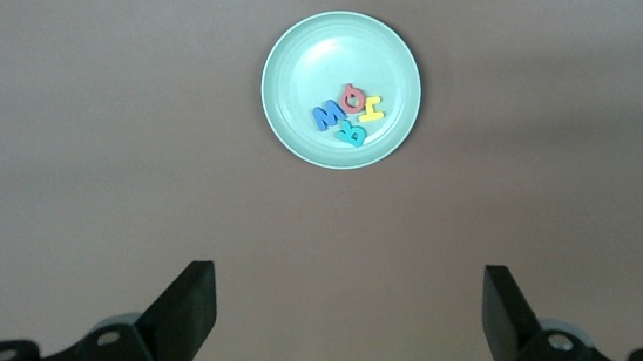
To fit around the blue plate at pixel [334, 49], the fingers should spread 198 millimeters.
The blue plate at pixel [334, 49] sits 577 millimeters from the camera.
